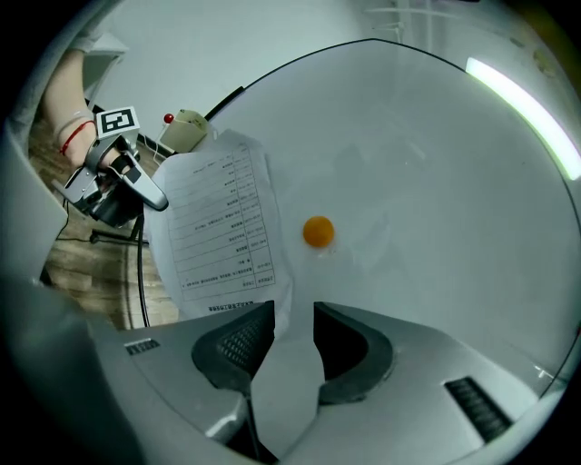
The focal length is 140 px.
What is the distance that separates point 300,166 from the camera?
0.160 meters

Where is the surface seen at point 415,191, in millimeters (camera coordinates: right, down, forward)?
(123, -42, 106)

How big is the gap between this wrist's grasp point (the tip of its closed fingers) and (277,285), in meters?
0.035

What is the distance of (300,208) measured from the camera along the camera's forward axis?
0.148 meters

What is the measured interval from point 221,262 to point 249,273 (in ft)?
0.154

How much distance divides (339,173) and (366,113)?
0.379 ft

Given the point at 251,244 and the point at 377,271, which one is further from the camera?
the point at 251,244

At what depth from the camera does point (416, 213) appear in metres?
0.103

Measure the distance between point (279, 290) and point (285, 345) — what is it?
6.2 cm

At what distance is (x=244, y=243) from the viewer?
0.166m

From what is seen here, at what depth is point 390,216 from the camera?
0.112 meters

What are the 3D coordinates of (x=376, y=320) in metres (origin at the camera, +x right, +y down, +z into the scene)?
(0.047, 0.048, 0.062)

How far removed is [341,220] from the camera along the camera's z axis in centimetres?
12.9

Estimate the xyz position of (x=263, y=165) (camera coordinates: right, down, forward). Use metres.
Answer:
(-0.039, -0.097, 0.183)

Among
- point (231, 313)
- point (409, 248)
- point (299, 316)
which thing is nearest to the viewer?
point (231, 313)

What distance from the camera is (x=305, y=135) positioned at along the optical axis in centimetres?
16.9

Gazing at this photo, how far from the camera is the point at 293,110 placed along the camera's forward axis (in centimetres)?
19.3

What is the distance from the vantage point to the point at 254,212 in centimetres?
17.0

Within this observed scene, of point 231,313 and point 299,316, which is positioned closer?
point 231,313

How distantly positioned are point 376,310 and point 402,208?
0.317 ft

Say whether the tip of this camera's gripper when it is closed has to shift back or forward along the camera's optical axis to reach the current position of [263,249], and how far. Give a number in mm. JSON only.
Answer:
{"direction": "forward", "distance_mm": 48}

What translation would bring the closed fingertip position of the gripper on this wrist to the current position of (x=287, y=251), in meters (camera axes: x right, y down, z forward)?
(0.003, -0.034, 0.037)

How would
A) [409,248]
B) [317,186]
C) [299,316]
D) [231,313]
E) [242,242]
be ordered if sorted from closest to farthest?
[231,313] → [409,248] → [299,316] → [317,186] → [242,242]

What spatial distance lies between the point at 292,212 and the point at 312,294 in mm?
87

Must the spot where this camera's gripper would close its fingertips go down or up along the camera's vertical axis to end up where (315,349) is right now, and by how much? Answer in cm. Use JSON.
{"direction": "down", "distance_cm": 6.2}

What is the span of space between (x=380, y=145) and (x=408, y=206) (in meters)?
0.079

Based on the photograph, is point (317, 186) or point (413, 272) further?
point (317, 186)
